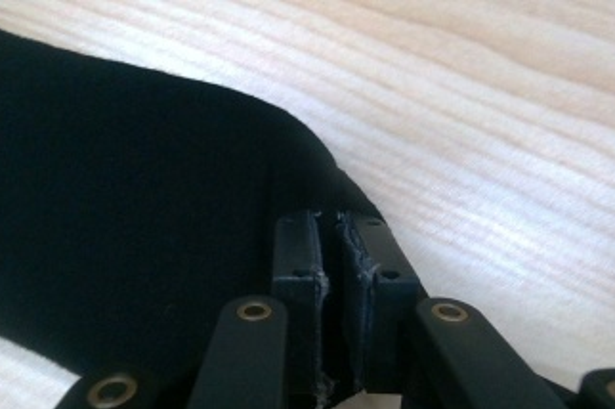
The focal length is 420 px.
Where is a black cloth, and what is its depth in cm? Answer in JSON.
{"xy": [94, 178], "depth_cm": 11.3}
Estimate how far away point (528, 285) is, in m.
0.116
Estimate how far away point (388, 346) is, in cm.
7.7
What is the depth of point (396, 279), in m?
0.073
